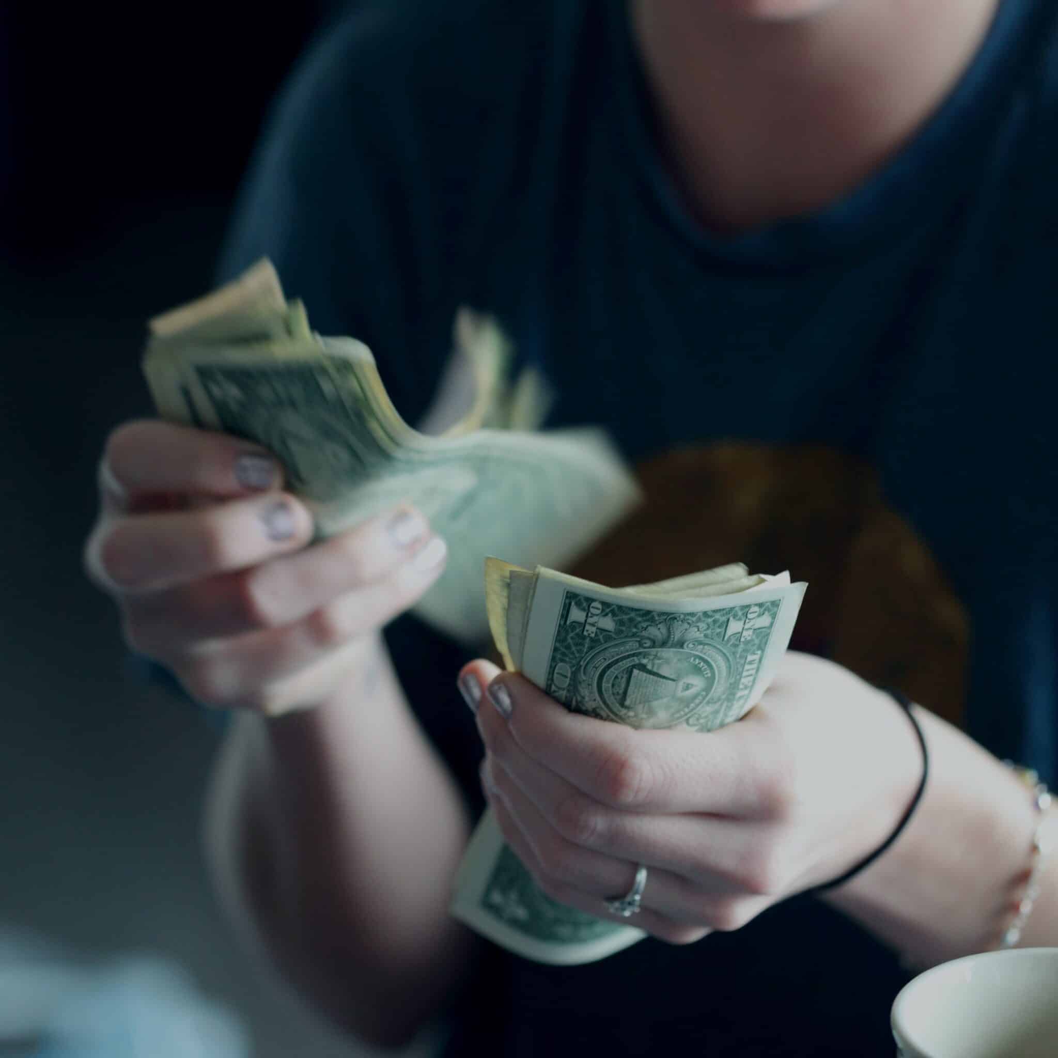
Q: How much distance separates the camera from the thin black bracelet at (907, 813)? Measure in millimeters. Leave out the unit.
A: 444
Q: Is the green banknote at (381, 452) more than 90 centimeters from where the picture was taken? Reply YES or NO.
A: NO
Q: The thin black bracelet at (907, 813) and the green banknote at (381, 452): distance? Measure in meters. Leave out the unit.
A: 0.160
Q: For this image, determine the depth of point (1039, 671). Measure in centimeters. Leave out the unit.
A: 52.8
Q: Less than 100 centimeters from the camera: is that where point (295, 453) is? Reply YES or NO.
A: YES
